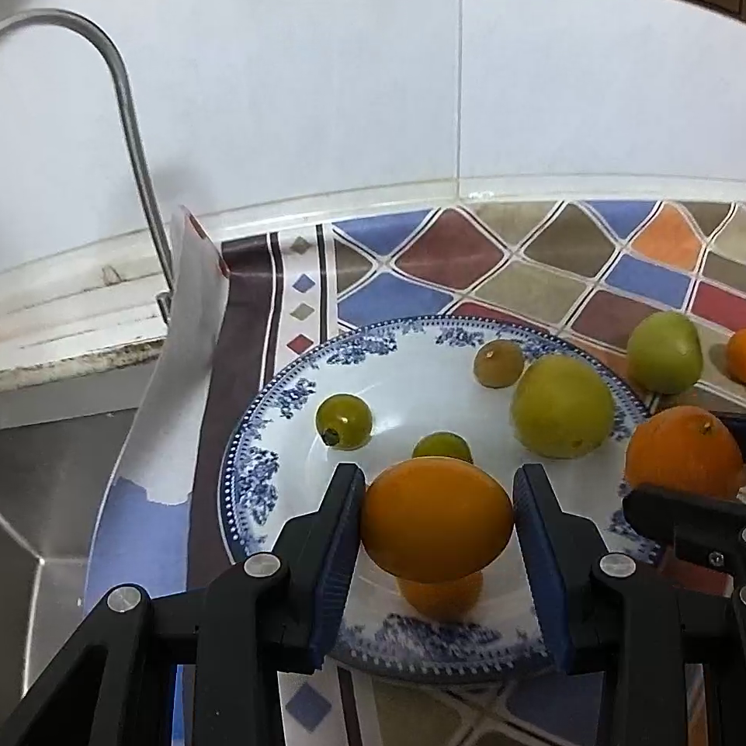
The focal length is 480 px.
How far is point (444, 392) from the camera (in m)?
0.268
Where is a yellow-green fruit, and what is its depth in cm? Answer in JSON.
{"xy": [562, 411], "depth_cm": 21.0}
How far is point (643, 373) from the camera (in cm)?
26.0
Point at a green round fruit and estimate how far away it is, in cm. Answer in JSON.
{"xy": [342, 418], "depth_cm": 22.6}
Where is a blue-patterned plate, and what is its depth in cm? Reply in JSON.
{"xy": [411, 372], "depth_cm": 27.8}
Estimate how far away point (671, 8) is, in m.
0.310
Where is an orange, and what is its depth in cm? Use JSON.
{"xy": [437, 519], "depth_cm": 10.2}
